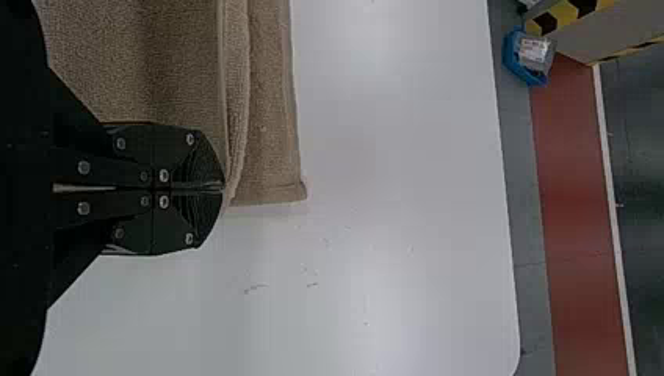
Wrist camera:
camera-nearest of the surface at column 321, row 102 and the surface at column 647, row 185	The surface at column 321, row 102
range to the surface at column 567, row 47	2150 mm
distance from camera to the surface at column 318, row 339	279 mm
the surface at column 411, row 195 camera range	352 mm
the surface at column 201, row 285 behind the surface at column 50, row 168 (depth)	118 mm
